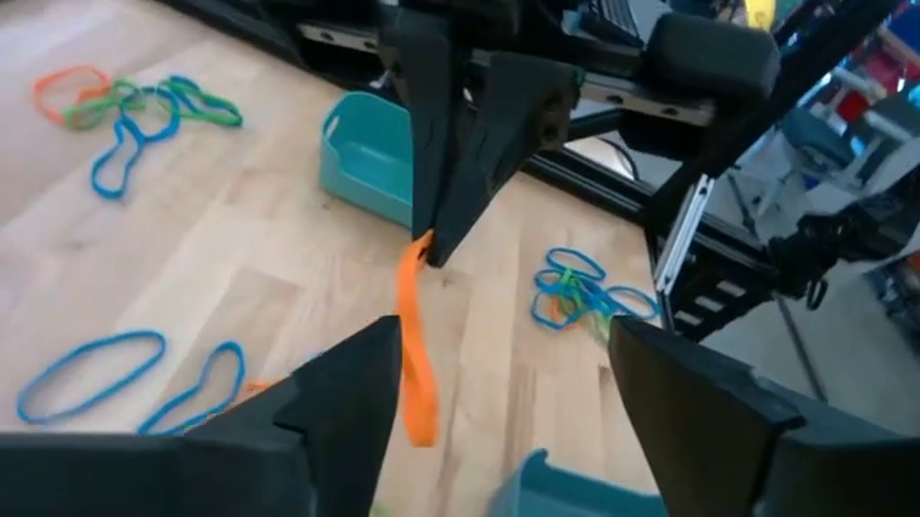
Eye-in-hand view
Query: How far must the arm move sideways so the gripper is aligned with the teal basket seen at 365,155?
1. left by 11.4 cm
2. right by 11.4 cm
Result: 1.
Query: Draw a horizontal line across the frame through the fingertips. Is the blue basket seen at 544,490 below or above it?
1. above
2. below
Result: 2.
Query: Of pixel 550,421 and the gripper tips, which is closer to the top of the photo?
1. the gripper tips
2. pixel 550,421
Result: 1.
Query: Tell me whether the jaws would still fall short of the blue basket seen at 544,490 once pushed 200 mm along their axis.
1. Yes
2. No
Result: 2.
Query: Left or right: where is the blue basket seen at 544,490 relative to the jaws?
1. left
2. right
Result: 2.
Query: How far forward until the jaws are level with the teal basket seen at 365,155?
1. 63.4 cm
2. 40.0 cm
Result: 2.
